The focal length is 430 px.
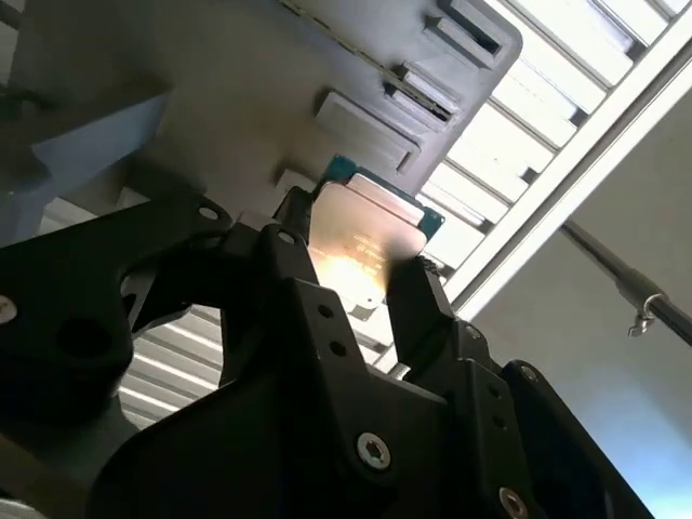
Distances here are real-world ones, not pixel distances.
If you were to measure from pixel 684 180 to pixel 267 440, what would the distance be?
1444 mm

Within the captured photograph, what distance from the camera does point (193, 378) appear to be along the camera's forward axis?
1.091 feet

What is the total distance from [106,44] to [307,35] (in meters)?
0.101

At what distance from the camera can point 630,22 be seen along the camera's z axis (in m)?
0.219

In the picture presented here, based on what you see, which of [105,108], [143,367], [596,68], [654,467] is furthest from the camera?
[654,467]

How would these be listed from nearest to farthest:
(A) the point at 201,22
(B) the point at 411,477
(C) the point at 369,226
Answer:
(B) the point at 411,477 → (C) the point at 369,226 → (A) the point at 201,22

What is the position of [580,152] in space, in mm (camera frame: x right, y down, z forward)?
(139, -63, 252)

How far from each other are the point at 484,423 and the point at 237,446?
0.147 feet

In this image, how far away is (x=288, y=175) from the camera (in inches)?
9.33

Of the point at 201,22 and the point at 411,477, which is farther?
the point at 201,22

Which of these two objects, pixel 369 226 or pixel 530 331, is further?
pixel 530 331

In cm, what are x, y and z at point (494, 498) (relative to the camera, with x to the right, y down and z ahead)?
(2.3, 3.6, 6.4)

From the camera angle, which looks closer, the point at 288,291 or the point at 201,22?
the point at 288,291

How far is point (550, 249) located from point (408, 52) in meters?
1.178

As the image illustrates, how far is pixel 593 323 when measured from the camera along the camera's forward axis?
1394 millimetres

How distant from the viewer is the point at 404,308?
5.46 inches

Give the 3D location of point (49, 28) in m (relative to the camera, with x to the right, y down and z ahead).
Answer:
(-0.146, -0.114, 0.209)

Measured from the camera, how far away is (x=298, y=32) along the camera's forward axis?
0.695 ft

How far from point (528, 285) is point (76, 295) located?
4.539 ft

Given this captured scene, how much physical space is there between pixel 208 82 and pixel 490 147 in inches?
6.34

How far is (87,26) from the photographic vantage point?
0.683 ft

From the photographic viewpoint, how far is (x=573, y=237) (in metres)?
0.541

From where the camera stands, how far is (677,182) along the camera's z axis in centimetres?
114.7
